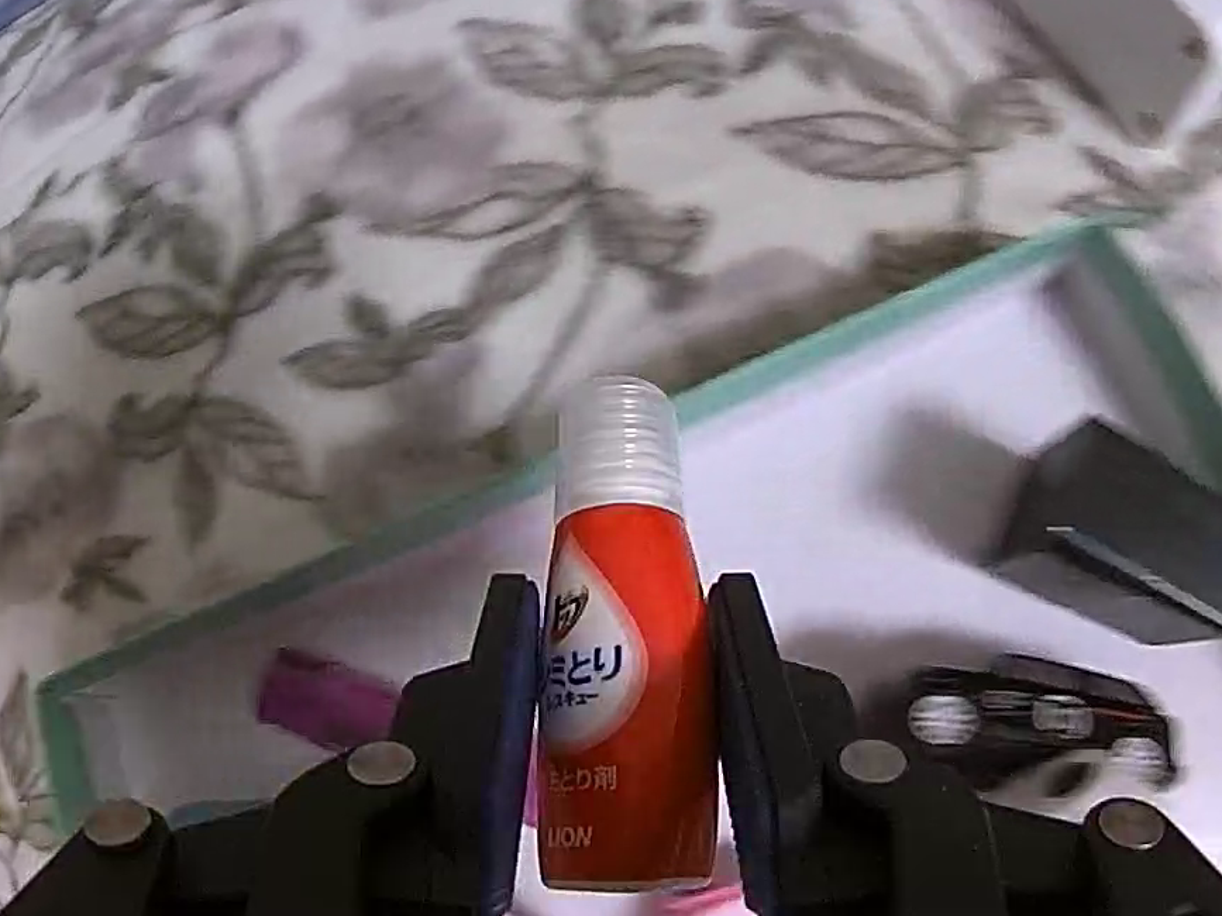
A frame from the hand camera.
Let's figure out how wide the red bottle is.
2.1 centimetres
What is the distance between the red bottle at x=627, y=651 and the black toy car at x=1040, y=722, measured point to point?
1: 9.4 centimetres
2: 30.5 centimetres
3: 54.9 centimetres
4: 16.9 centimetres
1: 9.4 centimetres
Which is closer: the floral bedspread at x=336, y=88, the black toy car?
1: the floral bedspread
2: the black toy car
2: the black toy car
Need the farther of the dark box and the red bottle from the camera.
1: the red bottle
2: the dark box
2: the dark box
